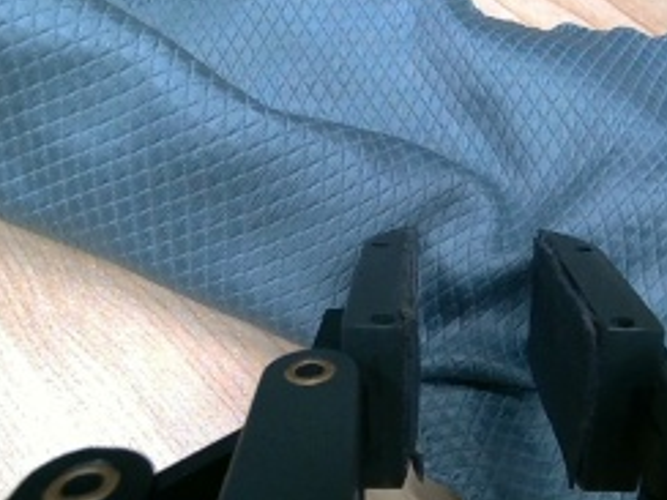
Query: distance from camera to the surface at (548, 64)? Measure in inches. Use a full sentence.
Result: The surface at (548, 64) is at a depth of 4.5 in.
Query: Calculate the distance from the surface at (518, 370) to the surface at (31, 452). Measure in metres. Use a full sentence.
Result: The surface at (31, 452) lies at a distance from the surface at (518, 370) of about 0.086 m.
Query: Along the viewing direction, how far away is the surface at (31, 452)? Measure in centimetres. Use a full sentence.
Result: The depth of the surface at (31, 452) is 11.3 cm.
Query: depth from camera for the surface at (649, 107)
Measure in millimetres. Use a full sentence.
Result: The surface at (649, 107) lies at roughly 110 mm from the camera.
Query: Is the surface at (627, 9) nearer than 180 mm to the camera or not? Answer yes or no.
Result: Yes.
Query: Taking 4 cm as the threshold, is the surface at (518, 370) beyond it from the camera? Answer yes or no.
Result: Yes.
